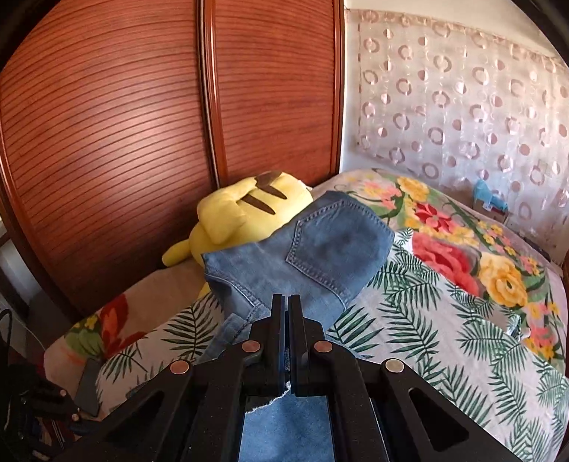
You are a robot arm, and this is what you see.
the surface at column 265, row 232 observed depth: 0.597 m
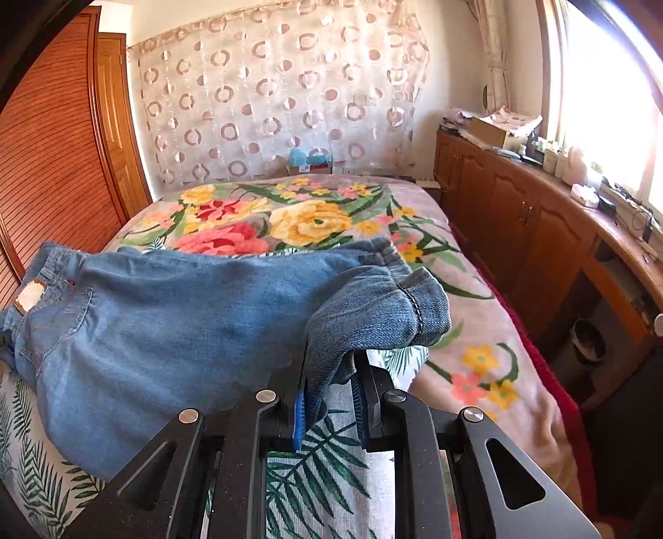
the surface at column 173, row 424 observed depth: 0.056 m
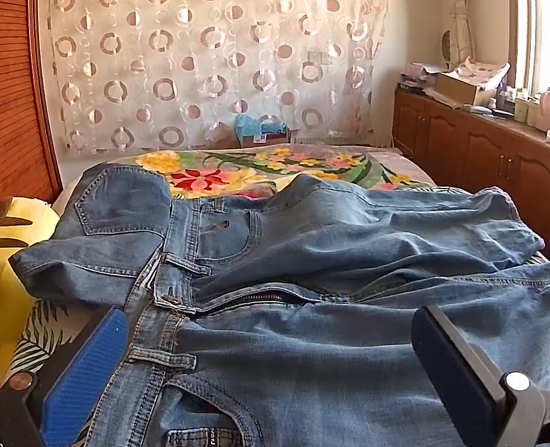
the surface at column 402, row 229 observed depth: 0.410 m
